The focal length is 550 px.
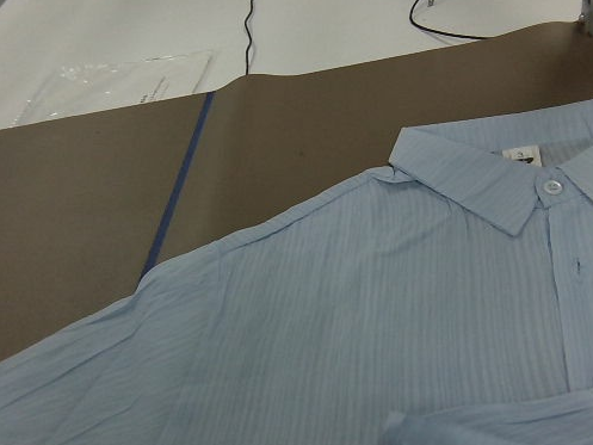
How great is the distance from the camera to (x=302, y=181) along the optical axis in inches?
18.49

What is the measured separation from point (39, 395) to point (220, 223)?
7.40 inches

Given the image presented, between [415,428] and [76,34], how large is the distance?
1.02 meters

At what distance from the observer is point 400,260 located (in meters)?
0.39

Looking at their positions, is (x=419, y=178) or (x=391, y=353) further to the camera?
(x=419, y=178)

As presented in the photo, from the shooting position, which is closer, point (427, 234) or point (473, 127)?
point (427, 234)

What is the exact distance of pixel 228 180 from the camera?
500 millimetres

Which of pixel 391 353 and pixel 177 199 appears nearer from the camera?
pixel 391 353

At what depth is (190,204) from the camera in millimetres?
498

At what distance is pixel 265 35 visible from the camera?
2.756ft

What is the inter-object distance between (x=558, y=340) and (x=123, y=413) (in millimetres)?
287

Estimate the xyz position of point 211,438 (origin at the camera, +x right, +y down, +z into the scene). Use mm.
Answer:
(-54, 137, 353)

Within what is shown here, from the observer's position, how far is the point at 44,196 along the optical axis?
0.58 meters

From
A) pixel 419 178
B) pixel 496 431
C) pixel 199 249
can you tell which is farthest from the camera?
pixel 199 249

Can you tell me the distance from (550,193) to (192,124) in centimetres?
35.3

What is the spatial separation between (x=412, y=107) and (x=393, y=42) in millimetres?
283

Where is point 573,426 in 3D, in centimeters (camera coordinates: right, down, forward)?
(14.5, 10.7, 28.8)

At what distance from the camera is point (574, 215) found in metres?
0.37

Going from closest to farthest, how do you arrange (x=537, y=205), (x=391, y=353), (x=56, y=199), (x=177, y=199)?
(x=391, y=353)
(x=537, y=205)
(x=177, y=199)
(x=56, y=199)

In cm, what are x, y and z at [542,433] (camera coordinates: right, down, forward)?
(13.0, 11.2, 29.2)

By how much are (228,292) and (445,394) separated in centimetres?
17.6

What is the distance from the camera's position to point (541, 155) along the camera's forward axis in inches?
15.98

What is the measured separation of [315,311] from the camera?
15.19 inches
